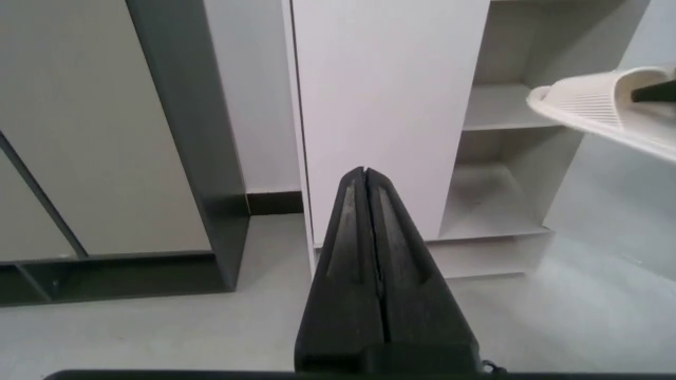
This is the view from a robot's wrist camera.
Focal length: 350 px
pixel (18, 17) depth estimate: 0.40 meters
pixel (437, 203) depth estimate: 0.60 meters
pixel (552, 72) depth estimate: 0.63 meters
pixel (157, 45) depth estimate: 0.45 meters
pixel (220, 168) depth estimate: 0.69 meters
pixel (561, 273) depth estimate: 0.74 meters
